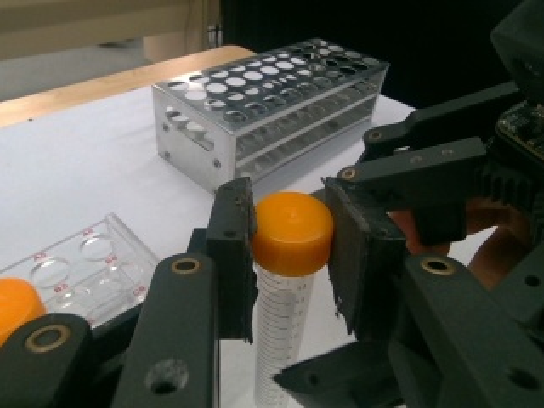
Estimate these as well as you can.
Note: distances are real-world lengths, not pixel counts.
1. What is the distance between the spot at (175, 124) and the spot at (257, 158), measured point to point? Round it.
8 centimetres.
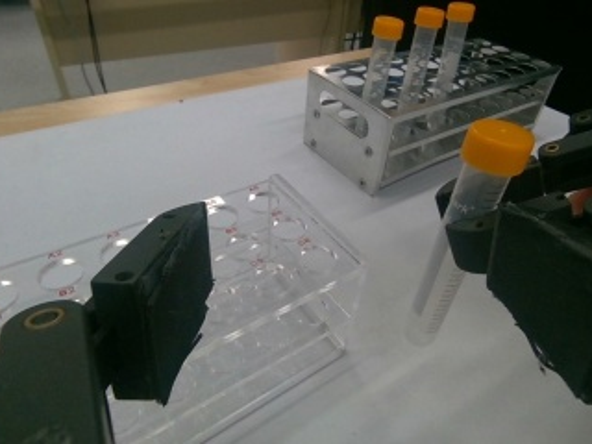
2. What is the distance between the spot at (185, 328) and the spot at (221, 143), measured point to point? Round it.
32 centimetres.
